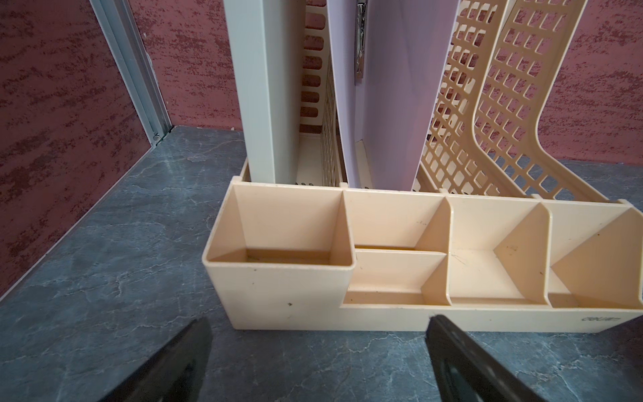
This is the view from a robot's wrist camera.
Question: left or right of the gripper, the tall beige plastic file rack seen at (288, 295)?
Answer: left

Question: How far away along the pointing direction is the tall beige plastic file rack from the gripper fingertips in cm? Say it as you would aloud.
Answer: four centimetres

